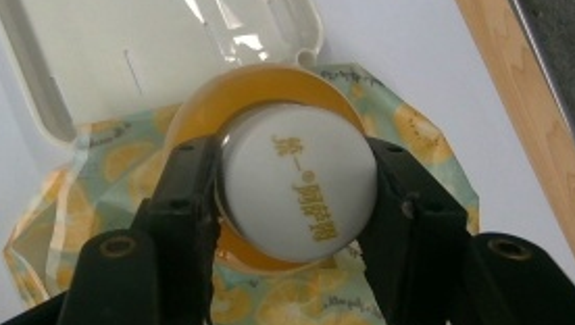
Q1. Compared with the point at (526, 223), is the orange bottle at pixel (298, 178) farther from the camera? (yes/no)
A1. No

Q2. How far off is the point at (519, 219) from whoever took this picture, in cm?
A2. 42.5 cm.

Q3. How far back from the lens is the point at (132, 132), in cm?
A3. 26.2 cm from the camera.

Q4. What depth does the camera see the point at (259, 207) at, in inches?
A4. Its depth is about 3.6 in.

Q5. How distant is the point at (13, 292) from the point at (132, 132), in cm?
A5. About 14.6 cm.

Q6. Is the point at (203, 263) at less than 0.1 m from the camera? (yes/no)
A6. Yes

